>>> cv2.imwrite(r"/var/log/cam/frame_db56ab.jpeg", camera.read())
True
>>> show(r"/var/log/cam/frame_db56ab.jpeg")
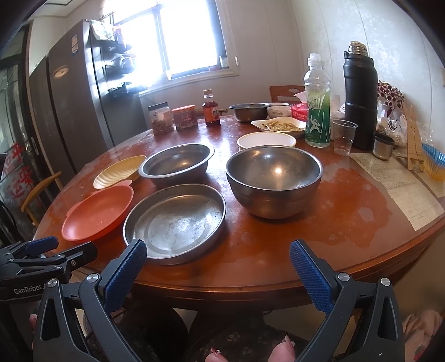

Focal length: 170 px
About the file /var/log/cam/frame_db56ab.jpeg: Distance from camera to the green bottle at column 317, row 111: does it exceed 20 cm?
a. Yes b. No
a.
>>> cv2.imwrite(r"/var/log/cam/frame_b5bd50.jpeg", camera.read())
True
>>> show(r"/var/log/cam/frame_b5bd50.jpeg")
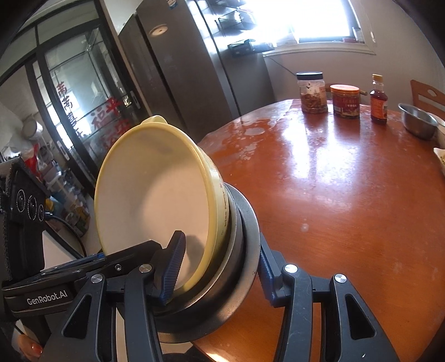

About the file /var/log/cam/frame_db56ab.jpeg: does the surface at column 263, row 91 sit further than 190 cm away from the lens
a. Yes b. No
b.
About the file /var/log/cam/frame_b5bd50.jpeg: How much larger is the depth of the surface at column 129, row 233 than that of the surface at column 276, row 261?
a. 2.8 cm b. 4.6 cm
b.
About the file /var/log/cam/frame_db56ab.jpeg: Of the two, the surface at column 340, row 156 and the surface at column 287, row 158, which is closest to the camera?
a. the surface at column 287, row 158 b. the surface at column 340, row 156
a.
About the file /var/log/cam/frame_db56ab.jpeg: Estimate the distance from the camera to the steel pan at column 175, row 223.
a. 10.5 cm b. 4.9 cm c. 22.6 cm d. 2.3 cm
c.
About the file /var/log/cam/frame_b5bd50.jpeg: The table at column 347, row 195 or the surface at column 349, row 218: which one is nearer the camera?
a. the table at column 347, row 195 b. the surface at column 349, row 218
b.
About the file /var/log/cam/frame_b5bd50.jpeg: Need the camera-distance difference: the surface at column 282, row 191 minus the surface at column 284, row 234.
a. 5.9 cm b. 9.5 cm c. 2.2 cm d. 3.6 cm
a.
